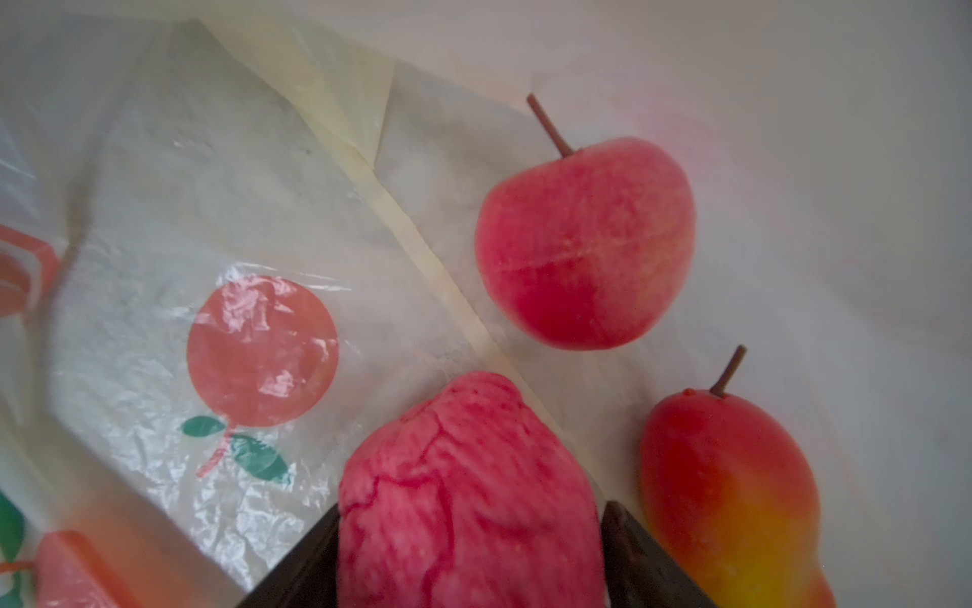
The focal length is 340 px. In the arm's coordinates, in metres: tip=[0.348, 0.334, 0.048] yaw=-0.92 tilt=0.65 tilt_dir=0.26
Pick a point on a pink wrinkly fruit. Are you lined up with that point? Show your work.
Pink wrinkly fruit: at (467, 505)
Where the gripper would land, going straight down: (474, 514)
Error right in the picture ≈ -0.010 m
Error up in the picture ≈ 0.013 m
Picture right, in the arm's axes = (cos(yaw), sin(yaw)) = (cos(-0.92), sin(-0.92)) = (0.606, -0.796)
Picture up, in the arm's axes = (-sin(yaw), cos(yaw)) = (0.796, 0.606)
Move = error right * picture right + error up * picture up = -0.010 * (0.606, -0.796) + 0.013 * (0.796, 0.606) = (0.004, 0.016) m
Target = tip + move = (0.348, 0.334) + (0.004, 0.016) = (0.352, 0.350) m
Distance to move = sqrt(0.004^2 + 0.016^2) = 0.016 m
Lined up (within 0.02 m)? 0.016 < 0.02, so yes
